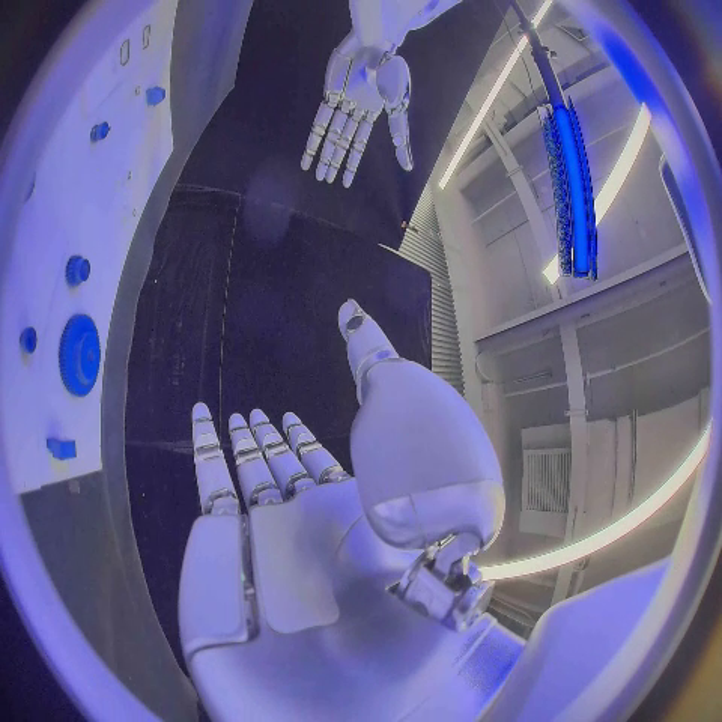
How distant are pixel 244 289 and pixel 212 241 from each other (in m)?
0.214

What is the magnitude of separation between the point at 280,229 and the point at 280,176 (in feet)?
0.666

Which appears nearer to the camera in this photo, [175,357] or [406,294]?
[175,357]

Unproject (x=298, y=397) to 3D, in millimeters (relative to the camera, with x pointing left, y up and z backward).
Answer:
(234, -123, -820)

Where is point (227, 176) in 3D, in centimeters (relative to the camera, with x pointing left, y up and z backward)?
(53.8, 62.7, -61.9)

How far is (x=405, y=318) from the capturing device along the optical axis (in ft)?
3.725

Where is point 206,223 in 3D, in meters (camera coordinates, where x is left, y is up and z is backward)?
(0.595, 0.444, -0.612)

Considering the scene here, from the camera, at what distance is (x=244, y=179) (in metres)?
0.662

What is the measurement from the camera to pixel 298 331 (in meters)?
0.832

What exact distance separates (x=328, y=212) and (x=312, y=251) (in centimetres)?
18.6

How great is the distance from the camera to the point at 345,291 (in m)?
0.941

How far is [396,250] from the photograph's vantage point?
45.46 inches

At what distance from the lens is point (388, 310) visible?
107.0 centimetres

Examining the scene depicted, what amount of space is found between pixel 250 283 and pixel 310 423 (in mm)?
527

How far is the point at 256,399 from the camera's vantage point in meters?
0.737

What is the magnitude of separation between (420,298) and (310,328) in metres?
0.737

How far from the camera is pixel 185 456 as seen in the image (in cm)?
56.2

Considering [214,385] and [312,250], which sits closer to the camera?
[214,385]

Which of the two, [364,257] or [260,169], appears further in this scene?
[364,257]

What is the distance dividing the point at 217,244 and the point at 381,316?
81.1 centimetres

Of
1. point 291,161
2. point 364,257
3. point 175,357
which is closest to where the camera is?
point 175,357

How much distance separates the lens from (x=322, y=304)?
2.906 feet

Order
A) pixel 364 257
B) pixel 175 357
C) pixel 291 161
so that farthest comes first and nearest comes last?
pixel 364 257, pixel 291 161, pixel 175 357
